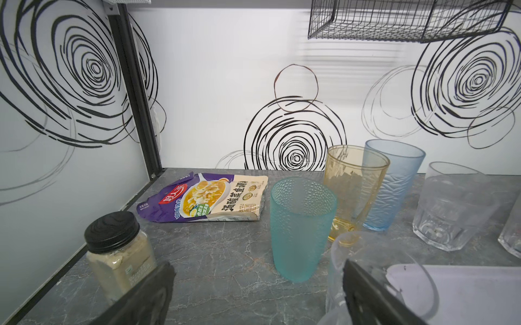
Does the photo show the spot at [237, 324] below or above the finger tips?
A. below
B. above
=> A
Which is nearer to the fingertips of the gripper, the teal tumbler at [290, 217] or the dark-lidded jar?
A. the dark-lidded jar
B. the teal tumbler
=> B
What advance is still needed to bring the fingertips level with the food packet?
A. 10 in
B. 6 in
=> A
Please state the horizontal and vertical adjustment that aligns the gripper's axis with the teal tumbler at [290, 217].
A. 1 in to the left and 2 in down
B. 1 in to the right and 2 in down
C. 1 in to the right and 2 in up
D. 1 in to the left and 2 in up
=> B
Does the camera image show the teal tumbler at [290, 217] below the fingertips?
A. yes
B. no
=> B
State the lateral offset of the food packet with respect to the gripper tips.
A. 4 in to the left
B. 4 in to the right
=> A
